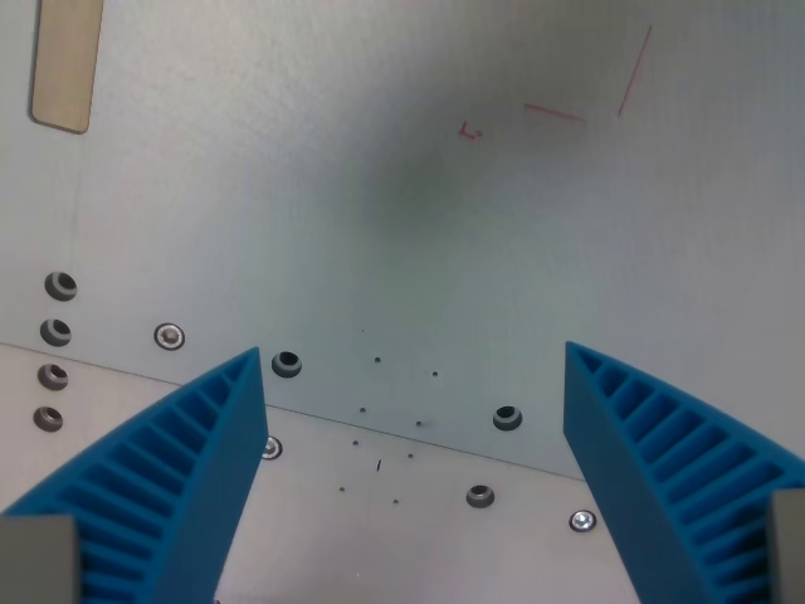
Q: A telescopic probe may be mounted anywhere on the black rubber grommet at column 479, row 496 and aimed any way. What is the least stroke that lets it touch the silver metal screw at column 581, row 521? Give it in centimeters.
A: 5
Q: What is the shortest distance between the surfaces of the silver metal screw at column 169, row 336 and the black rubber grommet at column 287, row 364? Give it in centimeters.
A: 5
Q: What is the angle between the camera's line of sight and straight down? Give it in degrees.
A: 21
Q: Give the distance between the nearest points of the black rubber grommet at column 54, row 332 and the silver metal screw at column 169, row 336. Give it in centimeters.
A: 5
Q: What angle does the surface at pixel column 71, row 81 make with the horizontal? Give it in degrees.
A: 2
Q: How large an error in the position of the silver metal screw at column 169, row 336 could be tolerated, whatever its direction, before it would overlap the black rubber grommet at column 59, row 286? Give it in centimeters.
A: 5
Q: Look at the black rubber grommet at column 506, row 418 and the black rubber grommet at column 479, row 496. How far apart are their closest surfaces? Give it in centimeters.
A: 4
